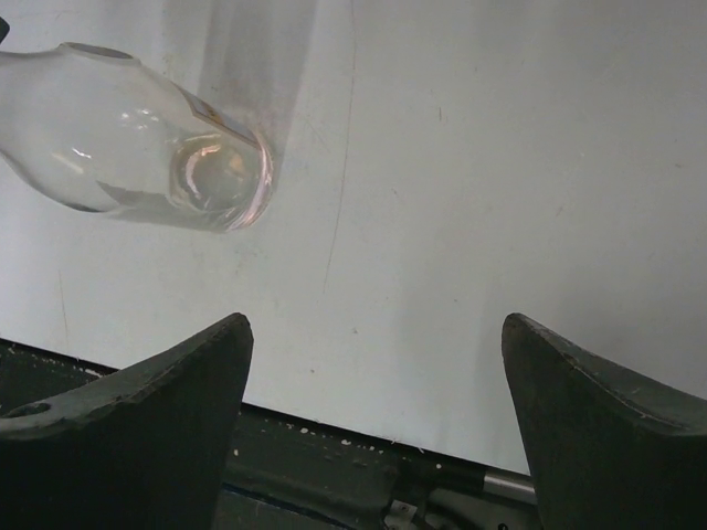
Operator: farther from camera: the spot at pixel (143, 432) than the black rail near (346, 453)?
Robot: no
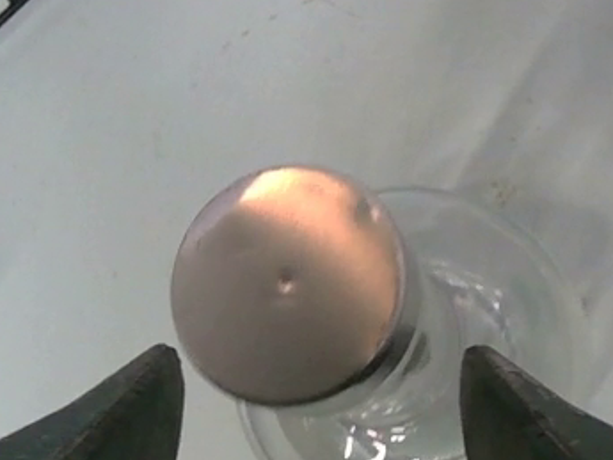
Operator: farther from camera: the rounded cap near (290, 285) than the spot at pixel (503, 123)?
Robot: no
